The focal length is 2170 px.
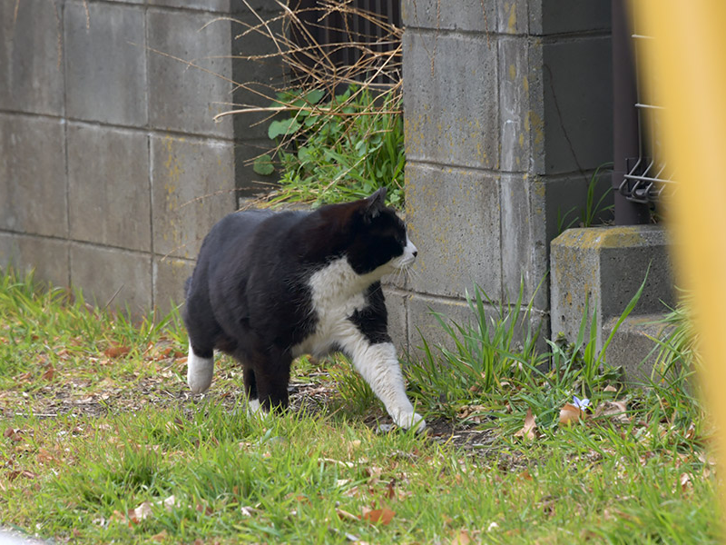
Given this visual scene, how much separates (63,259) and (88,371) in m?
2.19

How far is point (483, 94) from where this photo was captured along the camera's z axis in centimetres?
887

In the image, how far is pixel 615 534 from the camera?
5.06 metres

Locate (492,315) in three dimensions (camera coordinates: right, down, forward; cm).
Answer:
(54, 18, 912)

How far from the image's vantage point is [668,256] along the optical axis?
857cm

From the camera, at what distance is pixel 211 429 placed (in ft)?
24.7

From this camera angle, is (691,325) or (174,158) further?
(174,158)

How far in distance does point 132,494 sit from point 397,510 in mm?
907

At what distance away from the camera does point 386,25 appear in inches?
405

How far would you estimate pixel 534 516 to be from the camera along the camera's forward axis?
5.68m

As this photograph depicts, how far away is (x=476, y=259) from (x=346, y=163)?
5.28ft

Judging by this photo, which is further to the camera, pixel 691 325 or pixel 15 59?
pixel 15 59

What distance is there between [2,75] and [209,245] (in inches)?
166

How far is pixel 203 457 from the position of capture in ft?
21.9

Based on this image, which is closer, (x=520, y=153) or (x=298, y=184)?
(x=520, y=153)

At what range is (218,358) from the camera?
10674mm

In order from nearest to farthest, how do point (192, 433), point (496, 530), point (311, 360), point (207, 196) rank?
1. point (496, 530)
2. point (192, 433)
3. point (311, 360)
4. point (207, 196)

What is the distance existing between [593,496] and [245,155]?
17.9ft

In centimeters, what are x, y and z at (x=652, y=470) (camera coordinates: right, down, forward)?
(82, 56, 612)

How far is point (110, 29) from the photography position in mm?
11723

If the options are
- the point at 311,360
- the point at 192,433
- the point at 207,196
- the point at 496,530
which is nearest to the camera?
the point at 496,530

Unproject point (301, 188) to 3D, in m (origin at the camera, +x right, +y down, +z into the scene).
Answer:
(-0.30, -0.41, 10.67)

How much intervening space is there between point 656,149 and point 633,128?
134mm
